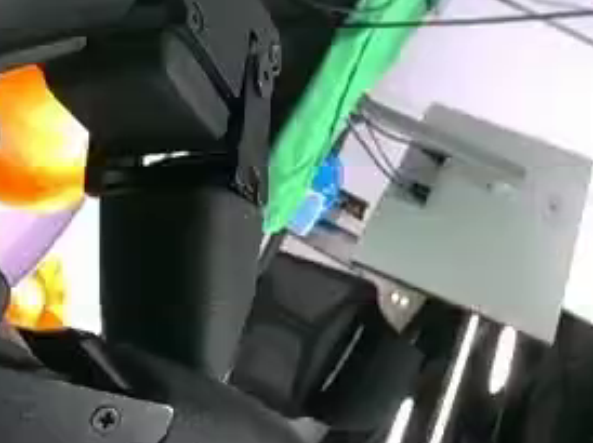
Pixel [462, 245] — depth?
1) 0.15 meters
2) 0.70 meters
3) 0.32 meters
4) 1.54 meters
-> 4) 1.54 meters
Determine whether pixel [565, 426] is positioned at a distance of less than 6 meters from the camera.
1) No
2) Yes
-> 2) Yes
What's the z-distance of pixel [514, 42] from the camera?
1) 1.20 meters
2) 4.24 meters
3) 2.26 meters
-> 3) 2.26 meters
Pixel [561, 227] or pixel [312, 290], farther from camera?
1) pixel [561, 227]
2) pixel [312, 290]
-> 2) pixel [312, 290]
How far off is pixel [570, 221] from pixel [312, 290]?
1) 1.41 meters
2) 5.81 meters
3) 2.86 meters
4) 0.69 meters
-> 4) 0.69 meters
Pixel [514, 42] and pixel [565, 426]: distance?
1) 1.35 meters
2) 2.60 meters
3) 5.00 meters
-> 2) 2.60 meters
